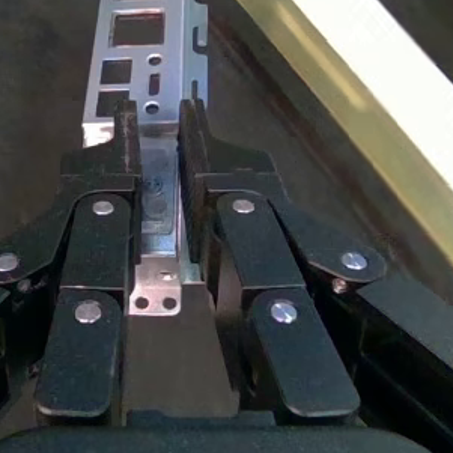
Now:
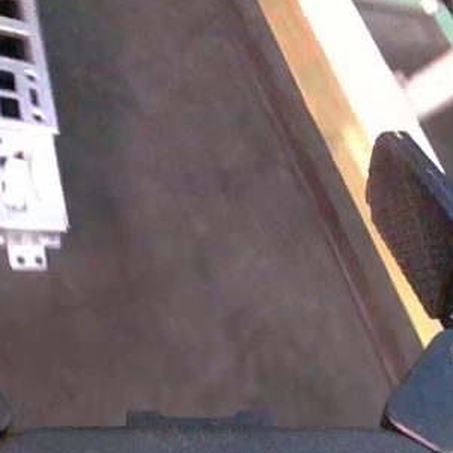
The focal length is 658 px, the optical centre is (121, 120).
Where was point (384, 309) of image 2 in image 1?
[346, 163]
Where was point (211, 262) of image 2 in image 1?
hidden
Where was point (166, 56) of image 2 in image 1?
out of view
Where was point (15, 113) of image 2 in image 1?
moved
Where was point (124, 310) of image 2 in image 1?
hidden
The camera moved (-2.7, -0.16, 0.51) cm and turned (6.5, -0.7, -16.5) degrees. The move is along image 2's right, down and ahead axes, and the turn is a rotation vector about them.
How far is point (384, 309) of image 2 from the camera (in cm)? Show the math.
In image 1: (346, 163)
Lens distortion: small
Corrected for the turn = (346, 163) rotated by (-6.5, 0.7, 16.5) degrees = (327, 303)
Shift in x = 327 - 384 = -57 px
Pixels from centre = 327 - 121 = 206 px
Depth = (focal length * move right - pixels from centre * move ahead) / shift = (658 * (-2.7) - 206 * 0.51) / (-57) = (-1776.6 - 105.06) / (-57) = -1881.66 / (-57) = 33.0 cm
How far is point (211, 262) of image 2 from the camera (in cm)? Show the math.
In image 1: hidden, so can't triangulate
Depth by eye ≈ 28.4 cm
